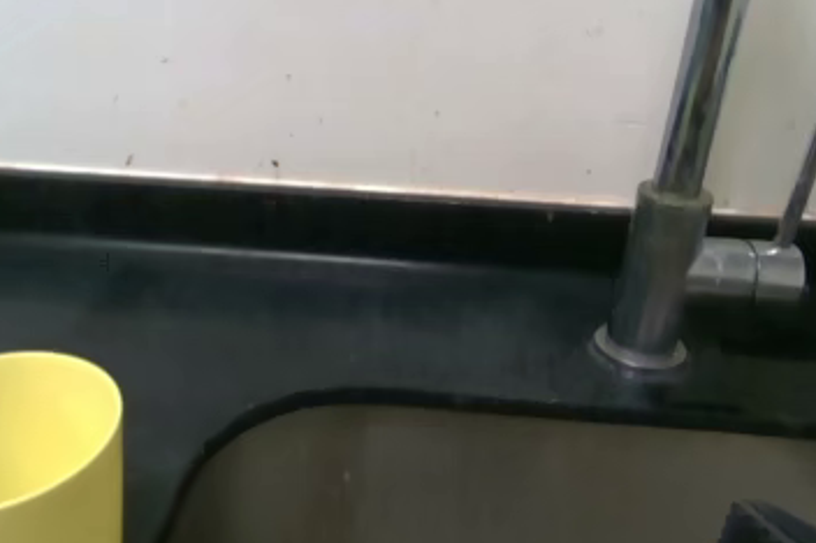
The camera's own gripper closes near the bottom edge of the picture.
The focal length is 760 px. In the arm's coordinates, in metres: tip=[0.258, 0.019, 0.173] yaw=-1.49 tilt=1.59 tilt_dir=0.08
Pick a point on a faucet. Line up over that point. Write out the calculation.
Faucet: at (694, 135)
Spot straight below the gripper: below the image
Gap right in the image ≈ 0.160 m
Gap up in the image ≈ 0.276 m
Image right, in the arm's axes = (cos(yaw), sin(yaw)) = (cos(-1.49), sin(-1.49)) = (0.081, -0.997)
Image up, in the arm's axes = (-sin(yaw), cos(yaw)) = (0.997, 0.081)
Move = gap right * image right + gap up * image up = 0.160 * (0.081, -0.997) + 0.276 * (0.997, 0.081) = (0.288, -0.137) m
Goal = tip + move = (0.258, 0.019) + (0.288, -0.137) = (0.546, -0.118) m
Distance to move = sqrt(0.288^2 + (-0.137)^2) = 0.319 m
Lined up before moving (within 0.02 m)? 0.319 >= 0.02, so no
